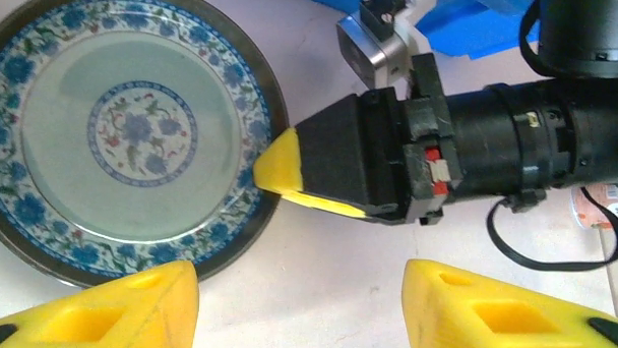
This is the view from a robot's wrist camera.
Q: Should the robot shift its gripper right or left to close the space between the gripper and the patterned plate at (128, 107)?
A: left
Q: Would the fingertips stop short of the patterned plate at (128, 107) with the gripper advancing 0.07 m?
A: Yes
